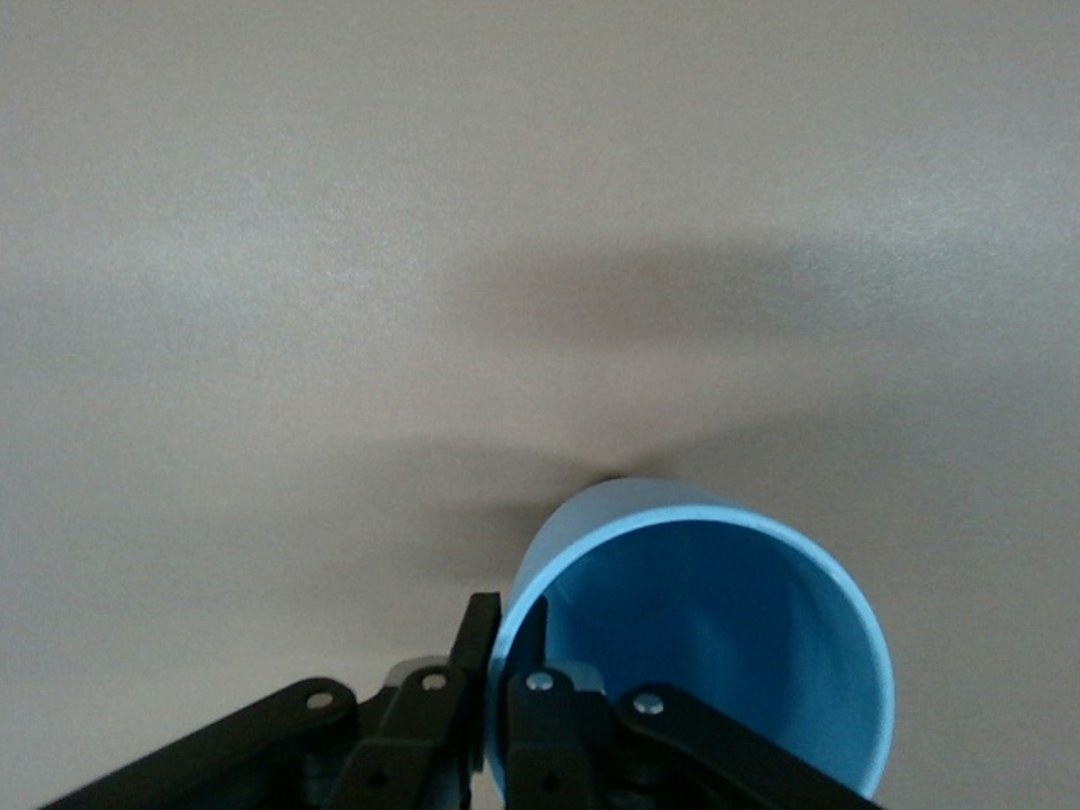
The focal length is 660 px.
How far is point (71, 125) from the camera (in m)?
0.19
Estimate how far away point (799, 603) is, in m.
0.17
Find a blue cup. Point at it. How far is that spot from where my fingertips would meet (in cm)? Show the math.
Where the fingertips would meet: pixel (504, 659), depth ≈ 16.4 cm
Blue cup: pixel (677, 586), depth ≈ 21.7 cm
Forward = object depth - fingertip depth = 21.7 - 16.4 = 5.3 cm
Right of the fingertips ≈ 5.4 cm
Down from the fingertips ≈ -0.4 cm
Distance = sqrt(forward^2 + right^2 + down^2) = sqrt(5.3^2 + 5.4^2 + (-0.4)^2) = 7.6 cm
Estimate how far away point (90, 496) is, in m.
0.21
